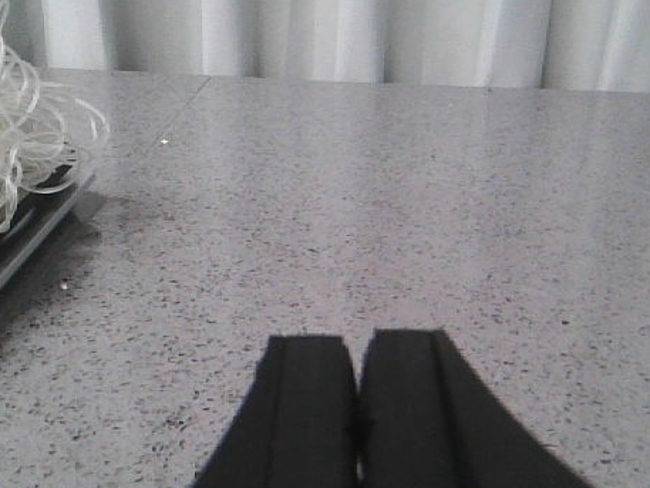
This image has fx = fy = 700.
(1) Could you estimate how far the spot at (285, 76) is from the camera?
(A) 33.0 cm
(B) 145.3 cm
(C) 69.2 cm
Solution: C
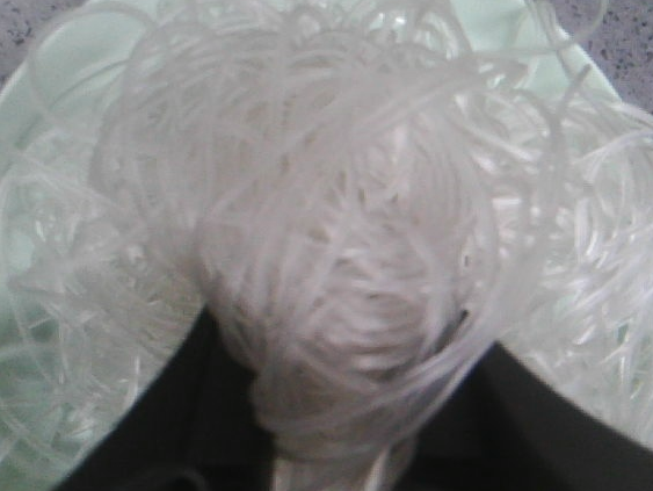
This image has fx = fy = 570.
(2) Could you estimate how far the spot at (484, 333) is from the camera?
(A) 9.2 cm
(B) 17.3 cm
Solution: A
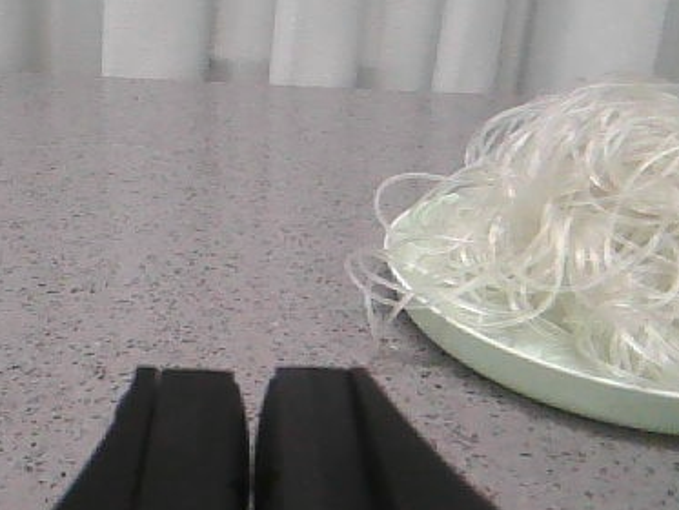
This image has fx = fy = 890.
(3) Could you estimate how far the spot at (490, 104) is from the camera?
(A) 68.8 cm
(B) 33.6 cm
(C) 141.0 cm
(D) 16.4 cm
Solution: A
